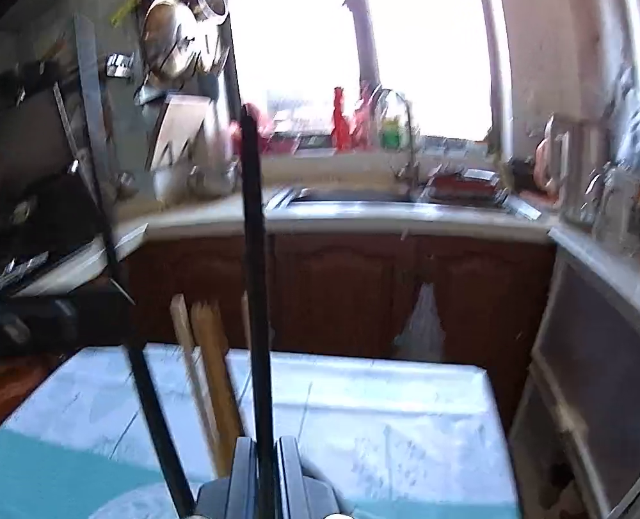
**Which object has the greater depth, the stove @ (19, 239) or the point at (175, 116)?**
Looking at the stove @ (19, 239) and the point at (175, 116), the one further back is the point at (175, 116).

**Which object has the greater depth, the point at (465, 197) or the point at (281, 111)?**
Looking at the point at (465, 197) and the point at (281, 111), the one further back is the point at (281, 111).

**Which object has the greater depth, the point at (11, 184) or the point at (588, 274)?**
Looking at the point at (11, 184) and the point at (588, 274), the one further back is the point at (11, 184).

